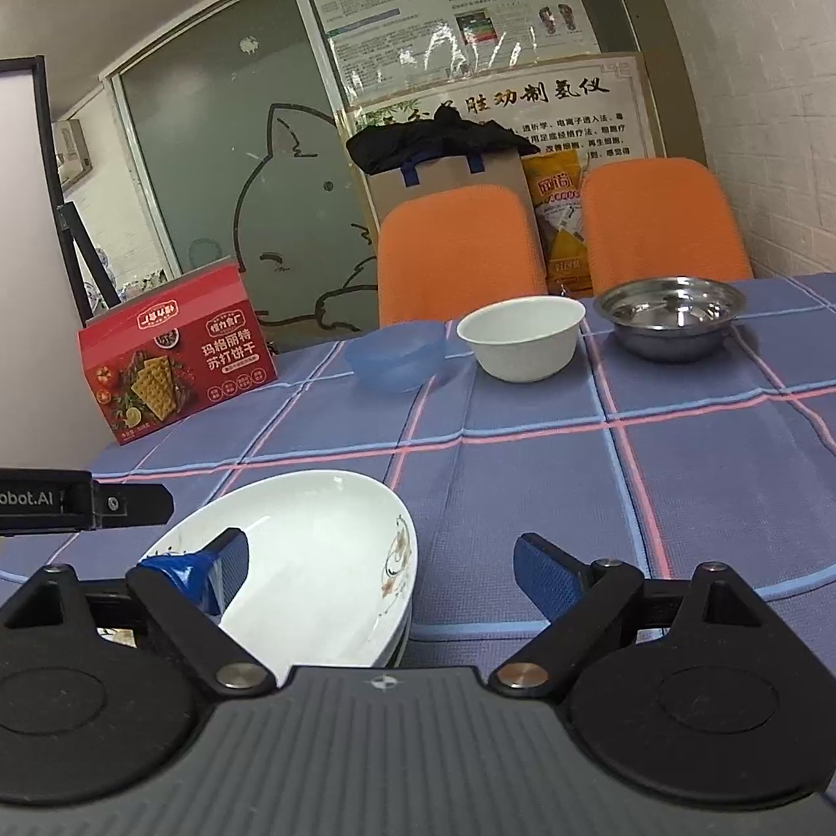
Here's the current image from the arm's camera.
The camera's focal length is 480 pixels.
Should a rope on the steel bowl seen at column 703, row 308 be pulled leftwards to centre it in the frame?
yes
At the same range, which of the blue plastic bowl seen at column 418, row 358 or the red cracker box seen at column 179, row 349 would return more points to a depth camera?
the red cracker box
